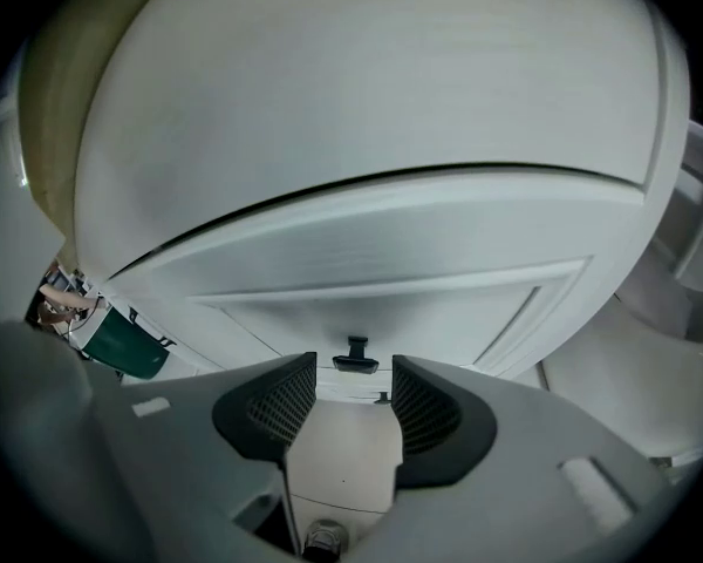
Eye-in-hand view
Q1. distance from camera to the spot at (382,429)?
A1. 46 centimetres.

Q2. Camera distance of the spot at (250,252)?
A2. 8 centimetres.

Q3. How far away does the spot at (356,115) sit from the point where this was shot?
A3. 4 centimetres.

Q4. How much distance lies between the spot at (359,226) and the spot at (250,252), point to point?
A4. 6 centimetres.

